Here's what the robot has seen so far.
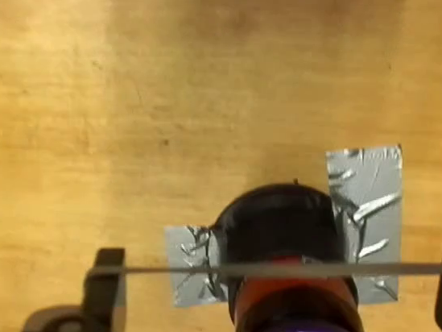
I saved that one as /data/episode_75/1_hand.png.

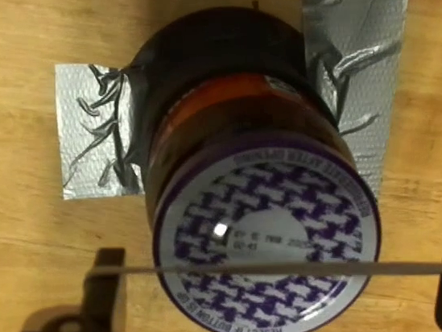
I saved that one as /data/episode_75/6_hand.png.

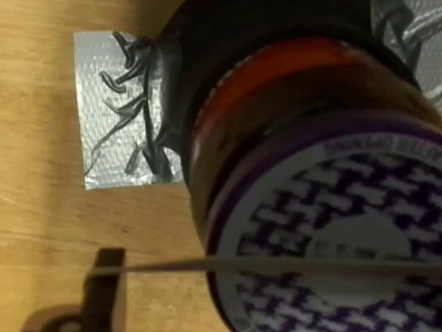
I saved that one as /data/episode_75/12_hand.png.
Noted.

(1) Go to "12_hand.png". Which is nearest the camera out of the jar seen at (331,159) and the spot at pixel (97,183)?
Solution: jar seen at (331,159)
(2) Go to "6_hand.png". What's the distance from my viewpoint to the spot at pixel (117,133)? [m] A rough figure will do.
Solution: 0.29
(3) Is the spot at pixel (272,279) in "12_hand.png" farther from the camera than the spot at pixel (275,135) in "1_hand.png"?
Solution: No.
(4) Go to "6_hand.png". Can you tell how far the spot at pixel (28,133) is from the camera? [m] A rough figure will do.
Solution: 0.29
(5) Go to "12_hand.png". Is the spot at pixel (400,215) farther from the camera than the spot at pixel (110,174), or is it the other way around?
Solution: spot at pixel (110,174)
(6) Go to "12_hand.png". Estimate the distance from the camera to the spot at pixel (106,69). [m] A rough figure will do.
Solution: 0.25
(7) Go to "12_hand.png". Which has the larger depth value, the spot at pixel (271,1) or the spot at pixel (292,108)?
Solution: spot at pixel (271,1)
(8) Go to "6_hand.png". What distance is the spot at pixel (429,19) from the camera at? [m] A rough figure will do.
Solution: 0.29
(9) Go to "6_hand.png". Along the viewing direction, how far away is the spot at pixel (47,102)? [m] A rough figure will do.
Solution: 0.29
